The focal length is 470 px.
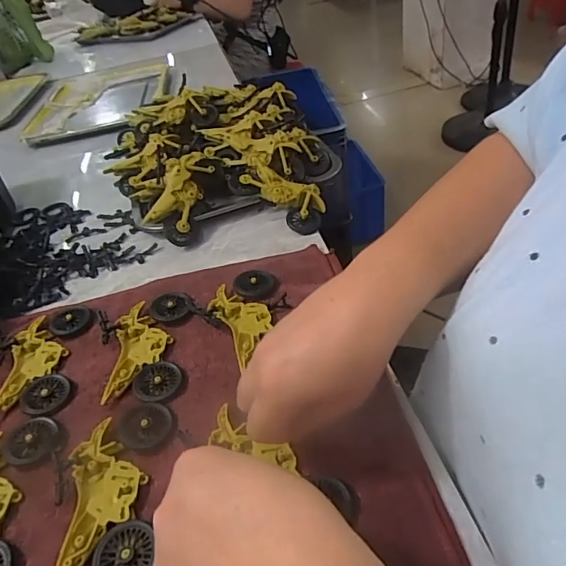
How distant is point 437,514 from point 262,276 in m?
0.251

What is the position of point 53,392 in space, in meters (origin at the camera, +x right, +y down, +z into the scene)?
(-0.182, 0.086, 0.379)

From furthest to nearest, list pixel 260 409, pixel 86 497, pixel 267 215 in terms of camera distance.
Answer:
pixel 267 215 → pixel 86 497 → pixel 260 409

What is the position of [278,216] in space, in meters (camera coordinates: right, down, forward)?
(-0.005, -0.077, 0.545)

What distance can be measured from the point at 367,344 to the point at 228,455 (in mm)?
92

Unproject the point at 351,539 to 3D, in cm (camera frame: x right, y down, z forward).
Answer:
(2.5, 9.4, 17.5)

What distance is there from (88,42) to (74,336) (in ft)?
4.762

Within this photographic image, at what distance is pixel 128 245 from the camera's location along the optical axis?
54.5 centimetres

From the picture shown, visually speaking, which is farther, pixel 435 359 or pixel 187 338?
pixel 187 338

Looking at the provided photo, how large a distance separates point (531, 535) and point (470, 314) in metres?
0.099

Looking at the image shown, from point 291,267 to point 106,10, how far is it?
5.950 feet

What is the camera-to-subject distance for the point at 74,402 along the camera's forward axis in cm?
37.4

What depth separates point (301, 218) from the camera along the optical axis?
51.6 cm

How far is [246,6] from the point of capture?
5.567 ft

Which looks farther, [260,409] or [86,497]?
[86,497]

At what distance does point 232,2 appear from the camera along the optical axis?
5.431ft

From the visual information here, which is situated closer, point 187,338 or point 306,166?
point 187,338

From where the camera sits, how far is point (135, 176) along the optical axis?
58.0 centimetres

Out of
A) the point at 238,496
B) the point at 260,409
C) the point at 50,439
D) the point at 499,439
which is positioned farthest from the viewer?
the point at 50,439

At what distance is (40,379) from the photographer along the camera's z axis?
0.388 m

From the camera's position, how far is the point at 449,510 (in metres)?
0.275

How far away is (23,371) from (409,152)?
2287mm

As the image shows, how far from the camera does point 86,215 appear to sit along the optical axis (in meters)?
0.628
